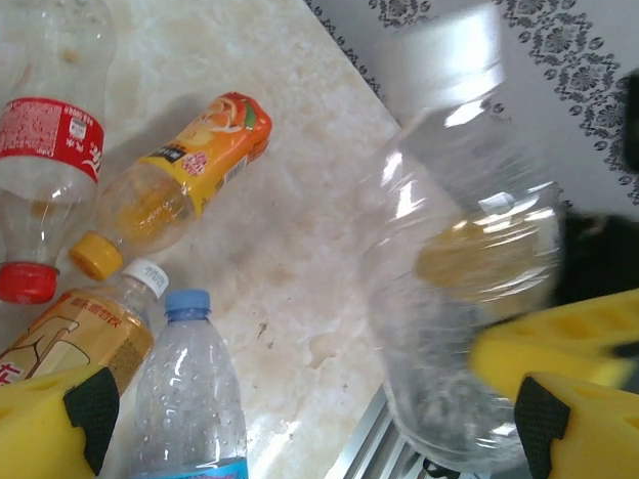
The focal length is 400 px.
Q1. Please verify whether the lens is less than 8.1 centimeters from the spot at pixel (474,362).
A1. no

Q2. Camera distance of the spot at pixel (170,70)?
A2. The distance between the lens and the spot at pixel (170,70) is 39.8 centimeters.

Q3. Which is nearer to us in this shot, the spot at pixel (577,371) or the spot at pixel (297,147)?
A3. Between the spot at pixel (577,371) and the spot at pixel (297,147), the one that comes first in depth is the spot at pixel (577,371).

